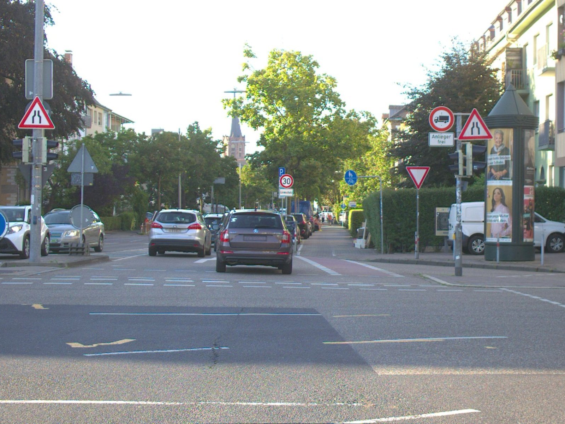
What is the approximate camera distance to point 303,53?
67.6 m

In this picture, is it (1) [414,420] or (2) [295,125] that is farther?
(2) [295,125]

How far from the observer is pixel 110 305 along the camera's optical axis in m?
16.8

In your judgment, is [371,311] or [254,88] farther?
[254,88]

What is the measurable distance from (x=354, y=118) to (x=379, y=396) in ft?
192

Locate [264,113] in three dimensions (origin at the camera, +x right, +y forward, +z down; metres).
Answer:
(-0.95, 64.00, -5.15)

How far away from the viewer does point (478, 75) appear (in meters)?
55.7

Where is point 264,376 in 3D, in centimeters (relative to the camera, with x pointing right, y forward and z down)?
(-15, 997, 134)

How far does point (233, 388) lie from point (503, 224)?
28374mm

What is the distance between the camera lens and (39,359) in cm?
1090

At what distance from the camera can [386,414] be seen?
819 centimetres

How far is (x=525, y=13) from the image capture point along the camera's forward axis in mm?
64163

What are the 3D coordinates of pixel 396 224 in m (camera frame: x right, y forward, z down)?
(4.29, 45.66, 0.46)

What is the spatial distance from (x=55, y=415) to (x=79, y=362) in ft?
9.12

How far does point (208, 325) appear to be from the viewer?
14.1 metres

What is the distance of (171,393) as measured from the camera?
29.6 feet

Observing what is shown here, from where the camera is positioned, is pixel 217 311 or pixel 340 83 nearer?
pixel 217 311

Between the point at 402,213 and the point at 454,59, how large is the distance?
14.9 meters

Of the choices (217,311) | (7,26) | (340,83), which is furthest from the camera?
(340,83)

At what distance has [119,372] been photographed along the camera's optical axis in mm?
9933

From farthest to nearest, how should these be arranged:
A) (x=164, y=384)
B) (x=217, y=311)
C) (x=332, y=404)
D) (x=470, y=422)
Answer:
(x=217, y=311) → (x=164, y=384) → (x=332, y=404) → (x=470, y=422)

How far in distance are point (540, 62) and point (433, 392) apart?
158ft

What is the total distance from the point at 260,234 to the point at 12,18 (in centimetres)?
3662
